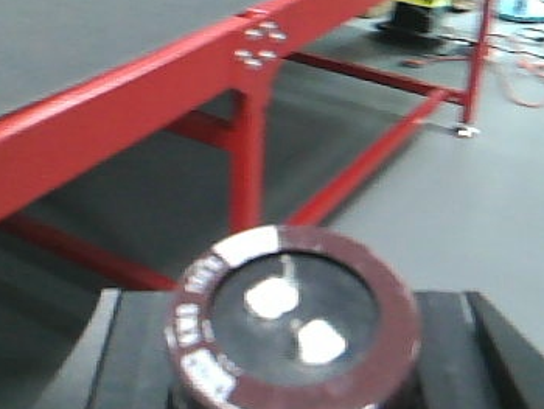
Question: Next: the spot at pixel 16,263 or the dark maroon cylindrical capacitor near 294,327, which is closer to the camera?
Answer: dark maroon cylindrical capacitor near 294,327

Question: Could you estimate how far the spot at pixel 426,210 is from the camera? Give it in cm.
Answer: 224.8

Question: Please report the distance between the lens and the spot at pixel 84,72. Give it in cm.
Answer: 89.0

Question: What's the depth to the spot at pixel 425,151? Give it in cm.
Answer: 253.8

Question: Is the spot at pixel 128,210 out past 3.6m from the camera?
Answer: No

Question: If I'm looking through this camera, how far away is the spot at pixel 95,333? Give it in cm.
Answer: 10.9

